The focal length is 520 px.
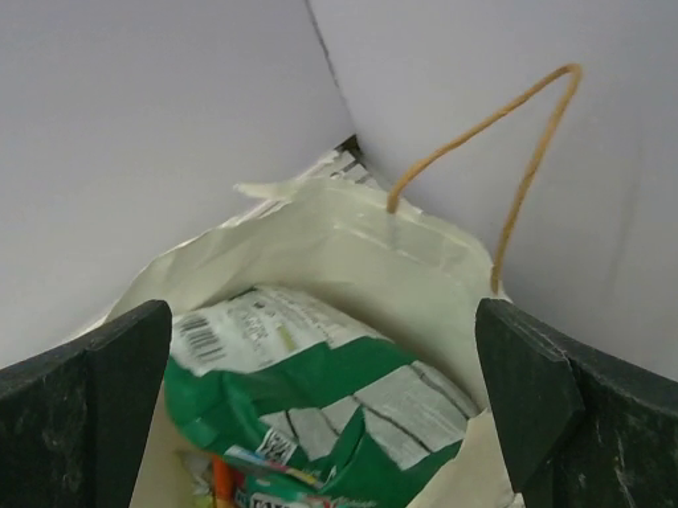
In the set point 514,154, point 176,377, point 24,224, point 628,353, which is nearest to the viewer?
point 176,377

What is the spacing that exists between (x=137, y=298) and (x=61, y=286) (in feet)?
1.206

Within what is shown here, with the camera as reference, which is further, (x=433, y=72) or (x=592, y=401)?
(x=433, y=72)

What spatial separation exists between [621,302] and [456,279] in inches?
6.36

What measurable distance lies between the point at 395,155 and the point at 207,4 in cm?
25.4

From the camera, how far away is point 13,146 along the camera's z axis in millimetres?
448

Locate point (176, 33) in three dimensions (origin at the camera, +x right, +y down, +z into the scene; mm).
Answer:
(-144, -196, 460)

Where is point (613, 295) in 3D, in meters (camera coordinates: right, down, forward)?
(0.201, 0.030, 0.376)

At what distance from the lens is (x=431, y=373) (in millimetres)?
329

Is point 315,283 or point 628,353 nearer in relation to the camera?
point 315,283

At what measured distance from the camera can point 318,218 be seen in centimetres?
31.6

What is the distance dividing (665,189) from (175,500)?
37.9cm

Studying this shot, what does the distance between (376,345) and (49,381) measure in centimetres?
26.1

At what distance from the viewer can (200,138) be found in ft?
1.810

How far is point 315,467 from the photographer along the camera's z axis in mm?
222

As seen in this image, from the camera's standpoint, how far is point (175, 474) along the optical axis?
396 mm

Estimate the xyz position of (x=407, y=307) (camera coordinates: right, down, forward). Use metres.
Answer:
(0.047, 0.037, 0.364)

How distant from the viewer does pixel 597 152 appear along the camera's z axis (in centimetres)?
29.4

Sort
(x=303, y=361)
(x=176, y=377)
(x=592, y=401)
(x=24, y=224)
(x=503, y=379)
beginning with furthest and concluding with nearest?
(x=24, y=224) > (x=303, y=361) > (x=176, y=377) > (x=503, y=379) > (x=592, y=401)

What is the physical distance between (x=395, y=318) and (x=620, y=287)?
16.0cm

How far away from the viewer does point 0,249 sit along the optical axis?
1.667 feet

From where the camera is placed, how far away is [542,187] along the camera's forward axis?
0.369 metres

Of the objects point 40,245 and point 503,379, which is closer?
point 503,379
